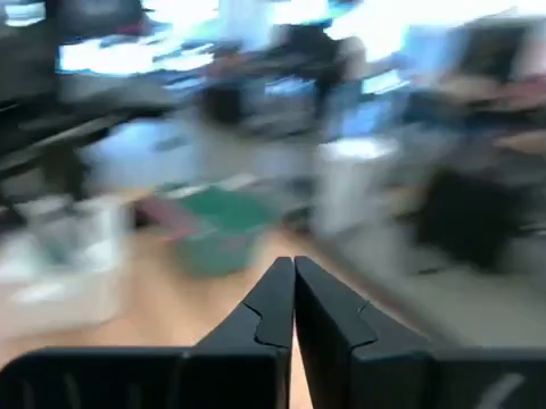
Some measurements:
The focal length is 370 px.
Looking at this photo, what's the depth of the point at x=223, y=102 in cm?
480 cm
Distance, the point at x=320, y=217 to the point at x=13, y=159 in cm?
244 cm
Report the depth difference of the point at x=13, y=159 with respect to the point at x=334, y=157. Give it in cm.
-216 cm
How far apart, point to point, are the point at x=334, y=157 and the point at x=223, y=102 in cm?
280 cm
